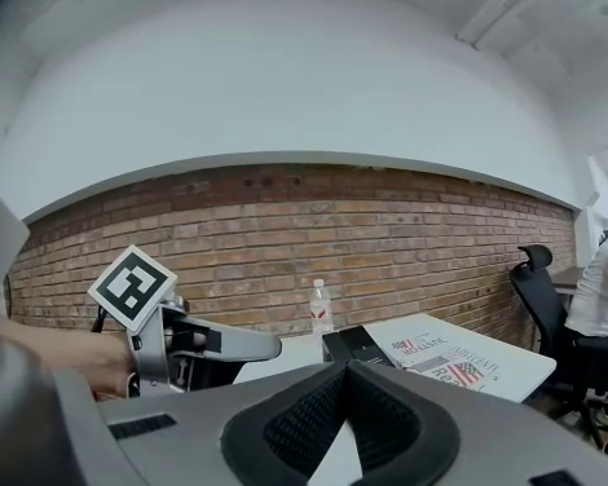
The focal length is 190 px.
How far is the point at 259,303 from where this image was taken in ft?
2.465

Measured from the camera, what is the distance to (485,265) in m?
0.812

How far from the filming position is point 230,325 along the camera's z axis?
0.737m

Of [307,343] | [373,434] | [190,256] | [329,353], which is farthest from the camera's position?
[190,256]

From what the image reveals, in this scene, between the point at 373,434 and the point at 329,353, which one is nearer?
the point at 373,434

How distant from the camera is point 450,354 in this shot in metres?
0.330

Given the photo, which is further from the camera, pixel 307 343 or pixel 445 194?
pixel 445 194

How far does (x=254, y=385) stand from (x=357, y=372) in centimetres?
5.1

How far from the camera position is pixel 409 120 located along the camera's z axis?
72.5cm

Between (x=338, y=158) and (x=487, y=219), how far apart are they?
37.70 inches

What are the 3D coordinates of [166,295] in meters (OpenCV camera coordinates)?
(-0.130, 0.045, 0.167)

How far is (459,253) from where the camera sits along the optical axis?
2.662ft

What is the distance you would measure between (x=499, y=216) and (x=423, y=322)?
0.931 metres

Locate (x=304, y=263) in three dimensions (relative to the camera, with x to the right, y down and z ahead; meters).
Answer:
(0.001, 0.079, 0.776)

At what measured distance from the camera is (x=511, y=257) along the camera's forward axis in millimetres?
829

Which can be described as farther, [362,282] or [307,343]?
[362,282]

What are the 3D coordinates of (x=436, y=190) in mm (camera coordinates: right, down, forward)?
(659, -288, 843)

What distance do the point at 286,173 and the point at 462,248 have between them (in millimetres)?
949

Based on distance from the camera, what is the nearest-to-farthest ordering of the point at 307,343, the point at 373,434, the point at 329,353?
the point at 373,434
the point at 329,353
the point at 307,343

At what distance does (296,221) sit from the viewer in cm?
79.4

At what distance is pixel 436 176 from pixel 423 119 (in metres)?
0.298

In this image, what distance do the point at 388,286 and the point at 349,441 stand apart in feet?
2.146

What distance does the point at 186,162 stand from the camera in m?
0.689
